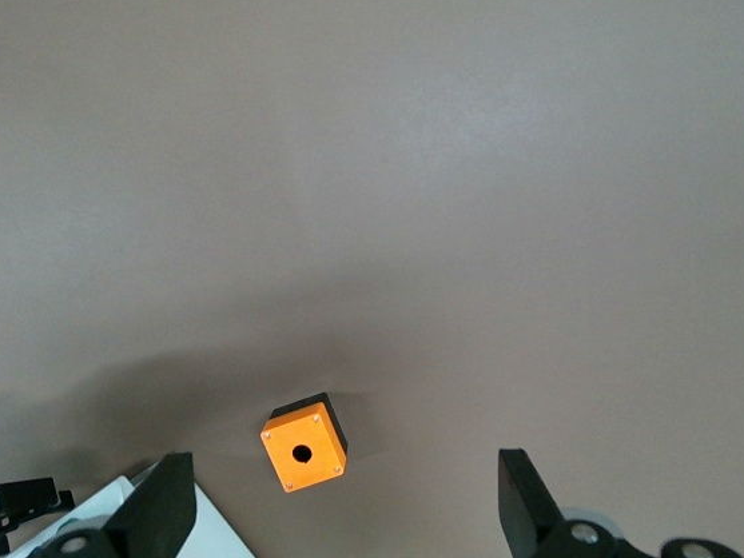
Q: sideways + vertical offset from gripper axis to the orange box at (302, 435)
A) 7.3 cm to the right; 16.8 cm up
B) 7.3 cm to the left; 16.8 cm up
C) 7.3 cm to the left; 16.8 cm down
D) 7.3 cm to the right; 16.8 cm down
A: C
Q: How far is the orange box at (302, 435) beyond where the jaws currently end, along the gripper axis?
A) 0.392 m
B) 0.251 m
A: A
